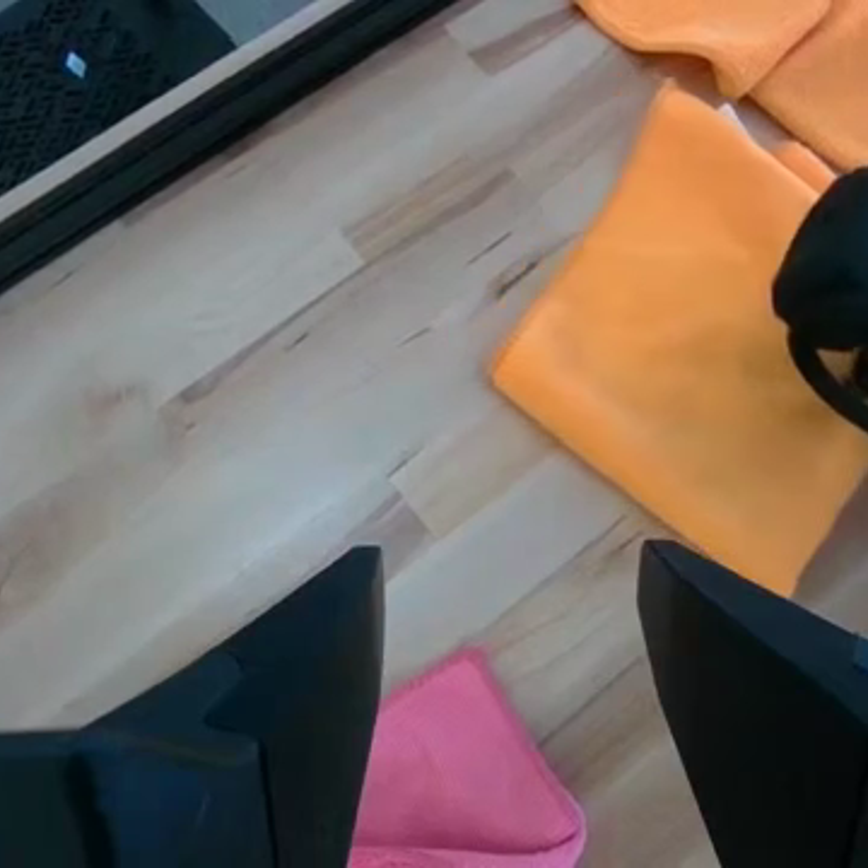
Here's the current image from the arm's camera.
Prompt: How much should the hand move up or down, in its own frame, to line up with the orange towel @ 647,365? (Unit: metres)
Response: Down by 0.039 metres.

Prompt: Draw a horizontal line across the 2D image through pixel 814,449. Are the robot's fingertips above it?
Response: No.

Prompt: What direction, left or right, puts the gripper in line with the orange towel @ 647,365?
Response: Right.

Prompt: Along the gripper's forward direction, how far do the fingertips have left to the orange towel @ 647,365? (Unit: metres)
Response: 0.273 metres.

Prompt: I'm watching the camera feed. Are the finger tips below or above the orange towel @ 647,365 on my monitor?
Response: Below.

